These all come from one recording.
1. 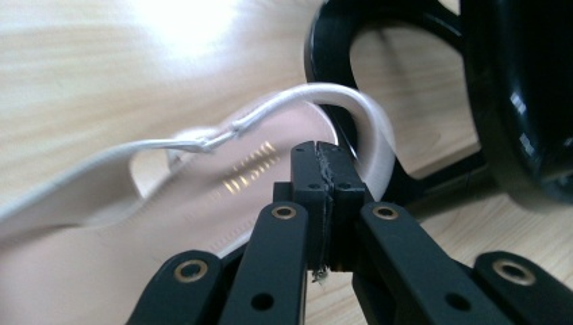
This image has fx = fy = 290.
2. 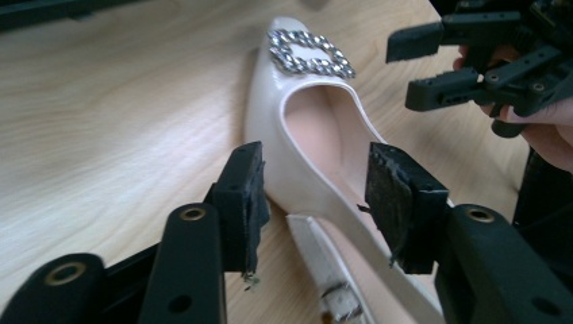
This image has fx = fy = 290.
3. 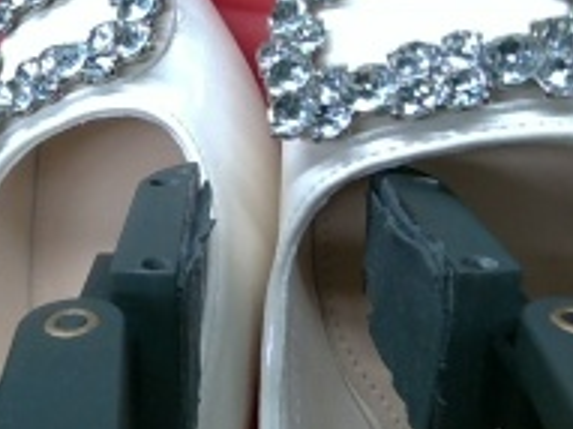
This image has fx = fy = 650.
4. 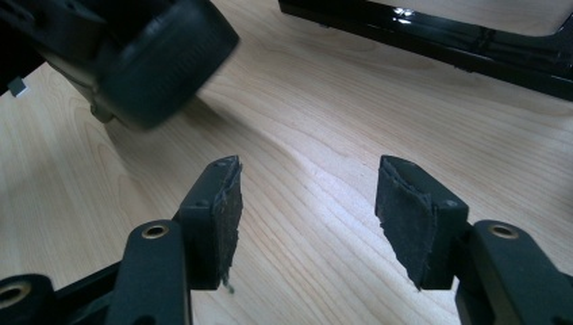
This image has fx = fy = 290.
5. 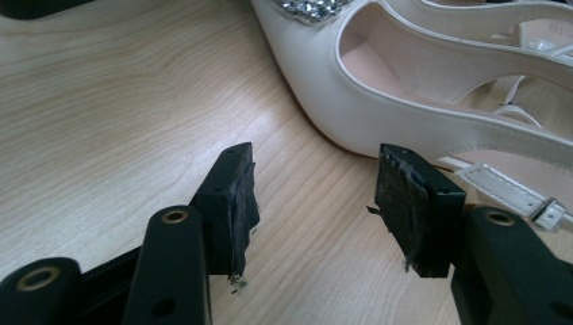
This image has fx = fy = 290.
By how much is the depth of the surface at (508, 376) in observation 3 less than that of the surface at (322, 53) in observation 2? 118 mm
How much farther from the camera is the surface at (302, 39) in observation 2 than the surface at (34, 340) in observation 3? 120 mm
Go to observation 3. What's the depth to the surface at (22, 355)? approx. 64 mm
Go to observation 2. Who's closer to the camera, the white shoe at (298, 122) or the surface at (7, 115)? the surface at (7, 115)
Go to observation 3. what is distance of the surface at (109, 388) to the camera approx. 61 mm
